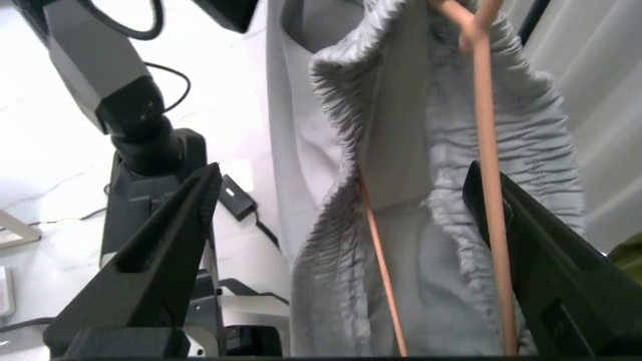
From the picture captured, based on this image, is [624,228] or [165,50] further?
[165,50]

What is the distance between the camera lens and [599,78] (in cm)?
103.8

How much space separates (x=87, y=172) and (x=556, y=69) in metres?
1.91

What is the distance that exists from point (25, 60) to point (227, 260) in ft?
5.67

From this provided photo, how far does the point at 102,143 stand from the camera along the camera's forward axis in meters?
1.48

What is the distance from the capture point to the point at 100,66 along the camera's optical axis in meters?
0.38

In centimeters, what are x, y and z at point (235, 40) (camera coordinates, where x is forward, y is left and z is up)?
(194.5, 49.5, 82.6)

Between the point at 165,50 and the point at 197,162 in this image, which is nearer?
the point at 197,162

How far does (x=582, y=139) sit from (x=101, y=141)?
1974 millimetres

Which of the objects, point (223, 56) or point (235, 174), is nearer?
point (235, 174)

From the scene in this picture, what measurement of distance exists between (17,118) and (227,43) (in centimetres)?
111.4

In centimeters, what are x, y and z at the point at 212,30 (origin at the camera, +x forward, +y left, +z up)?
(200.3, 65.3, 91.3)

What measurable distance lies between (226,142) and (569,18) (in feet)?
4.61

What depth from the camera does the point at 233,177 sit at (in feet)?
4.59

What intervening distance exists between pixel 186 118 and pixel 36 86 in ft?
2.79

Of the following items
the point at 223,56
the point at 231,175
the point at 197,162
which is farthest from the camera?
the point at 223,56

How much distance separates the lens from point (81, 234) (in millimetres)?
1229

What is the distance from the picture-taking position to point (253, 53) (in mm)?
1886

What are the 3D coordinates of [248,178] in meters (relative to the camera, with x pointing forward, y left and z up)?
(1.400, 0.299, -0.003)

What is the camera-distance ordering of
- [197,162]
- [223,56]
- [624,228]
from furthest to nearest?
[223,56] → [624,228] → [197,162]

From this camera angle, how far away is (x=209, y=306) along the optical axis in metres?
0.44

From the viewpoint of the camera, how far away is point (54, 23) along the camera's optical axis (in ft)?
1.14

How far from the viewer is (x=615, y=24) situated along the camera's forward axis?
3.095 ft
